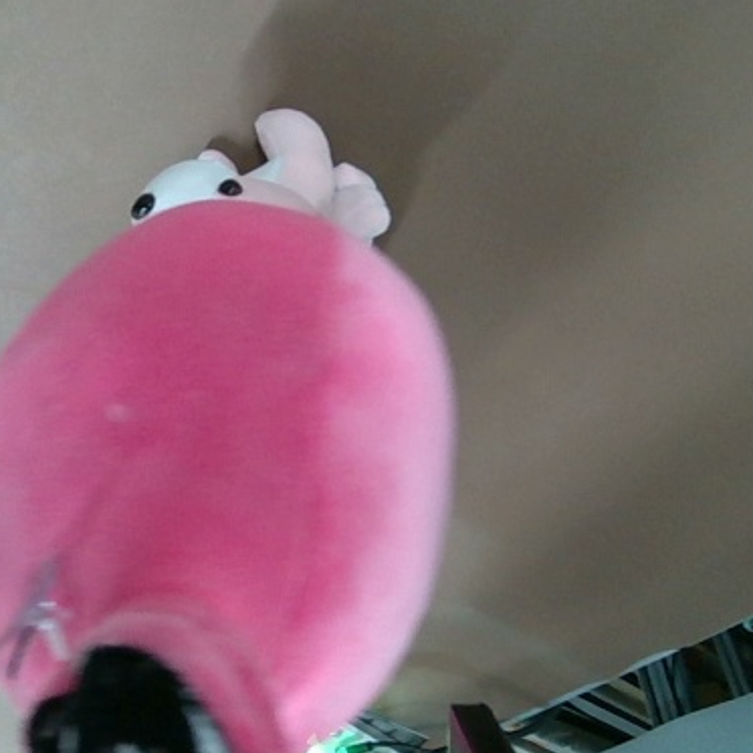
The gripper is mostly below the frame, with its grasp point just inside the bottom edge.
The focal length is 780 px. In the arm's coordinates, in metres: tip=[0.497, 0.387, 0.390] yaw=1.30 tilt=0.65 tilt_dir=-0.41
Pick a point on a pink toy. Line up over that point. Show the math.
Pink toy: pixel (206, 465)
Going straight down, the gripper lands at: (311, 70)
Offset right in the image ≈ -0.008 m
Offset up in the image ≈ 0.024 m (measured in the arm's xy plane; from this camera angle, the point appears below the landing spot)
Image right, in the arm's axes = (cos(yaw), sin(yaw)) = (cos(1.30), sin(1.30)) = (0.267, 0.964)
Image up, in the arm's axes = (-sin(yaw), cos(yaw)) = (-0.964, 0.267)
Move = offset right × image right + offset up × image up = -0.008 × (0.267, 0.964) + 0.024 × (-0.964, 0.267) = (-0.025, -0.001) m
New position = tip + move = (0.497, 0.387) + (-0.025, -0.001) = (0.472, 0.386) m
Length of the move = √((-0.025)² + (-0.001)²) = 0.025 m
Lined up before the move (within 0.02 m)? 0.025 ≥ 0.02, so no
